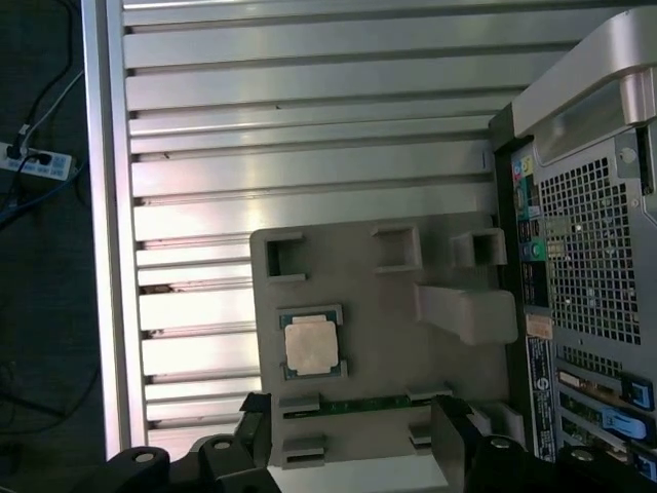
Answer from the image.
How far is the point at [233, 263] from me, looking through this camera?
The depth is 0.361 metres.

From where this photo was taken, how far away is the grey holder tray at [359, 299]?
The depth is 0.356 metres.

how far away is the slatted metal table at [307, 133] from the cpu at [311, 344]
Around 0.187 metres, point to point.

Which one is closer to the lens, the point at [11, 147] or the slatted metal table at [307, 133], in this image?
The slatted metal table at [307, 133] is closer.

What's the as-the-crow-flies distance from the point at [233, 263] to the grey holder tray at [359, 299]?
Close to 0.116 metres.

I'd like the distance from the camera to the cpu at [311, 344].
Close to 0.338 metres.

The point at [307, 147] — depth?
0.367 metres or so.

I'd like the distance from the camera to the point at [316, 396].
That's 0.345 metres.

